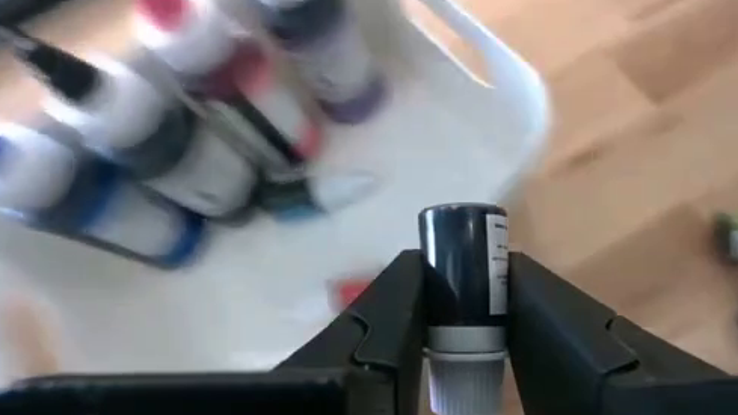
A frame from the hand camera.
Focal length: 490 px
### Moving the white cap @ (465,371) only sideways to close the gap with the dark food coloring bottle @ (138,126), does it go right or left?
left

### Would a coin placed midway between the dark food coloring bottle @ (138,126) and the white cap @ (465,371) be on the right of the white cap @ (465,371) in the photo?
no

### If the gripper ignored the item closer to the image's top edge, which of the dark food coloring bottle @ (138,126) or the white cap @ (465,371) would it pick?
the white cap

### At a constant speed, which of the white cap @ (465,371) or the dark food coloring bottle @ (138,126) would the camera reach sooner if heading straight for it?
the white cap

